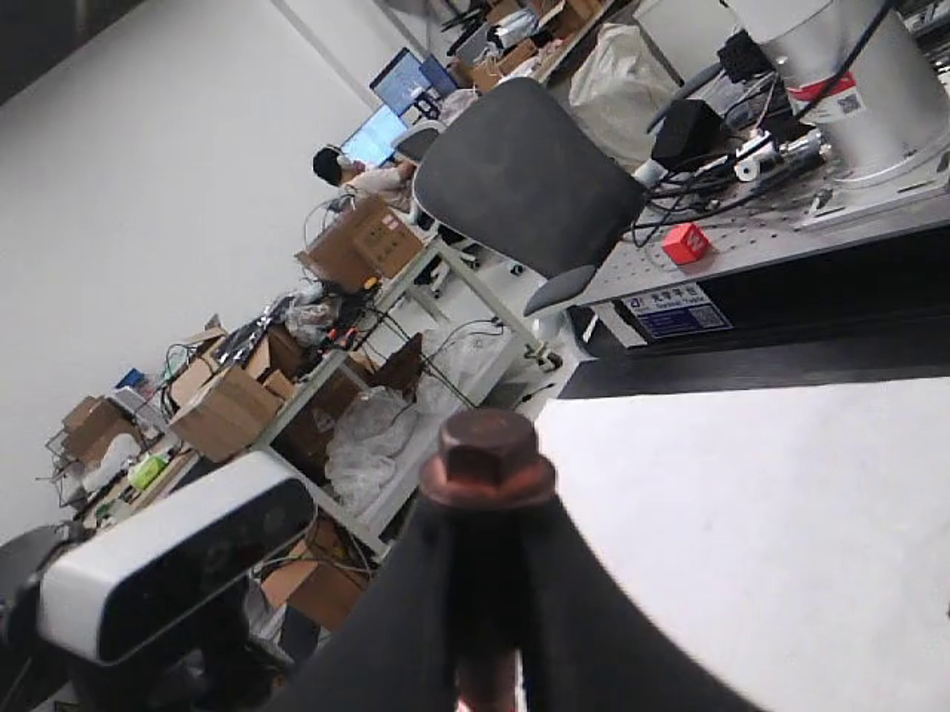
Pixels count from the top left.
0.6 metres of clearance, enough for the cardboard box at column 232, row 408?
[A] No [B] Yes
[B]
What's the camera's distance to the cardboard box at column 232, row 408?
[A] 2.40 metres [B] 4.60 metres
[A]
